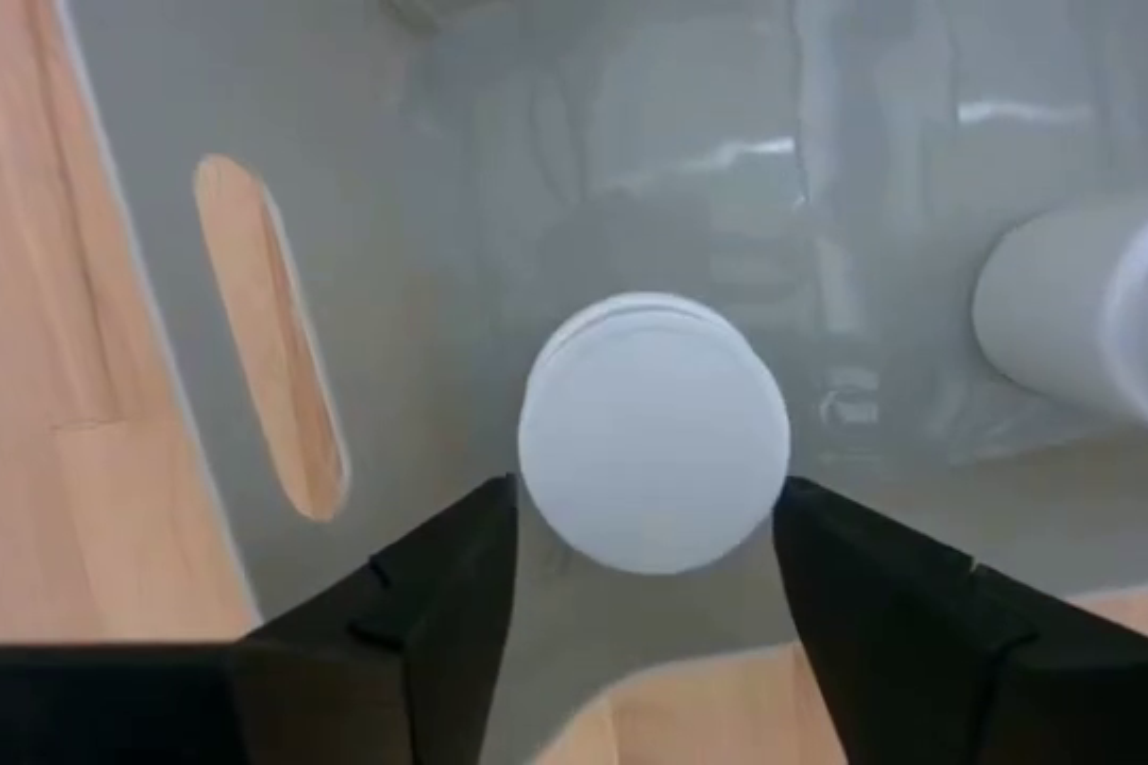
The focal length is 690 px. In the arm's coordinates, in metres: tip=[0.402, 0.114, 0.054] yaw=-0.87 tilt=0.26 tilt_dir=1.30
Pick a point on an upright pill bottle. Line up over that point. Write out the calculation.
Upright pill bottle: at (653, 434)
Spot straight below the gripper: (642, 503)
Offset right in the picture: about 0.002 m
Offset up in the picture: about 0.015 m
Picture right, in the arm's axes = (cos(yaw), sin(yaw)) = (cos(-0.87), sin(-0.87)) = (0.645, -0.764)
Picture up, in the arm's axes = (-sin(yaw), cos(yaw)) = (0.764, 0.645)
Move = offset right * picture right + offset up * picture up = 0.002 * (0.645, -0.764) + 0.015 * (0.764, 0.645) = (0.013, 0.008) m
Goal = tip + move = (0.402, 0.114) + (0.013, 0.008) = (0.415, 0.122) m
Length of the move = sqrt(0.013^2 + 0.008^2) = 0.015 m
Already lined up (within 0.02 m)? 0.015 < 0.02, so yes
